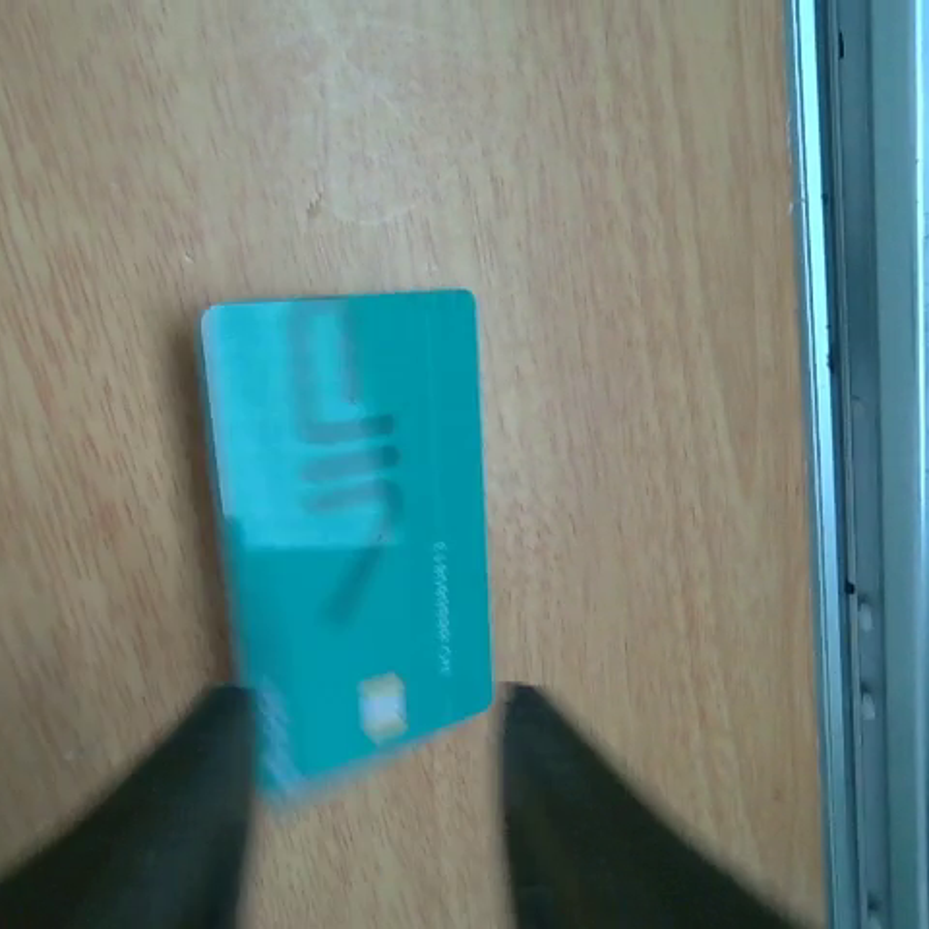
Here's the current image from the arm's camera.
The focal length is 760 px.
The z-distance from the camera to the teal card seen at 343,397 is 12.6 cm.
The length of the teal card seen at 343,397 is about 8.2 cm.
